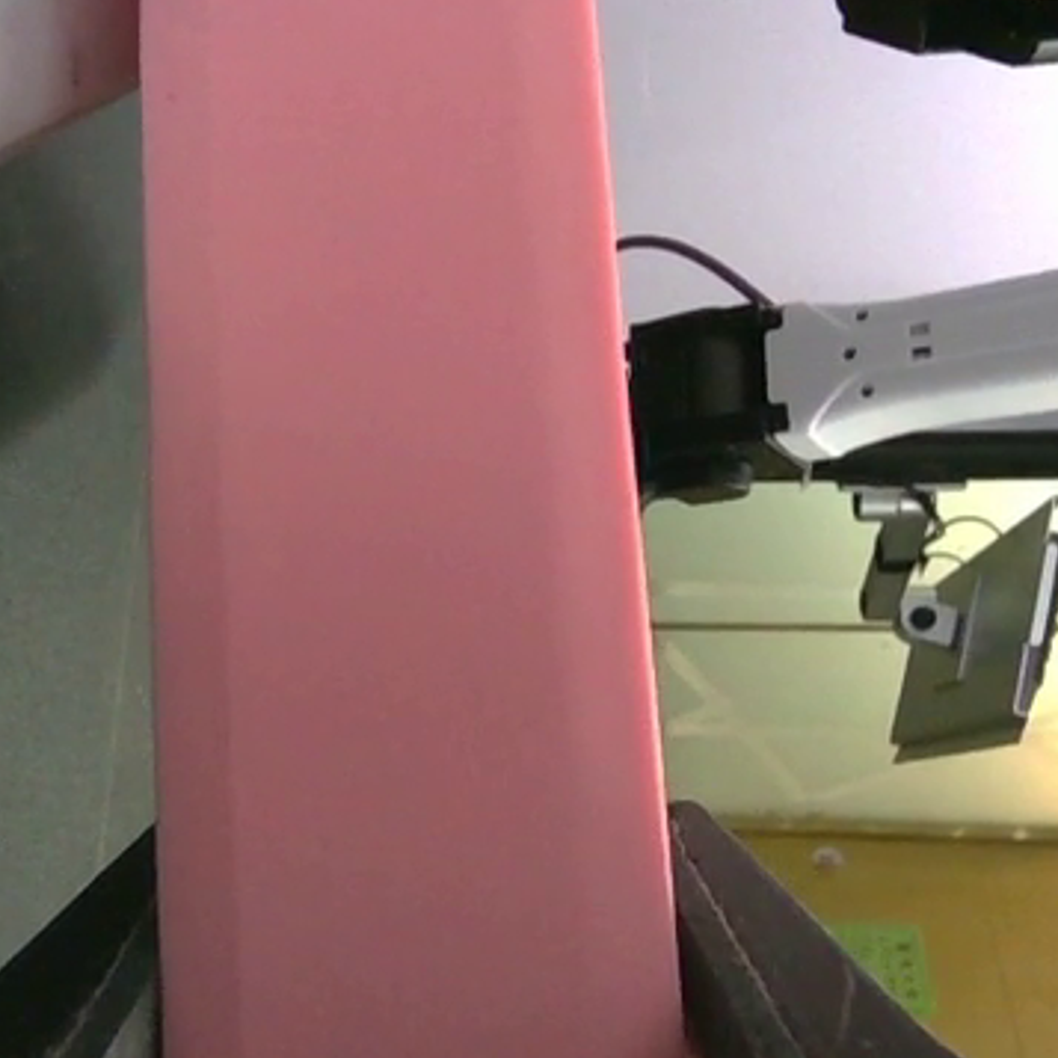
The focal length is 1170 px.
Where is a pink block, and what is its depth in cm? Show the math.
Position in the image: (422, 952)
Endpoints: (154, 462), (628, 451)
Apparent span = √((628 − 154)² + (462 − 451)²) = 474 px
Real span ≈ 2.9 cm
Depth = focal length × real span / apparent span = 1170 × 2.9 / 474 = 7.2 cm
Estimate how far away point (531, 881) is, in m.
0.067
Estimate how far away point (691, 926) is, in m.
0.071
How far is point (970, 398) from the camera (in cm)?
47.4
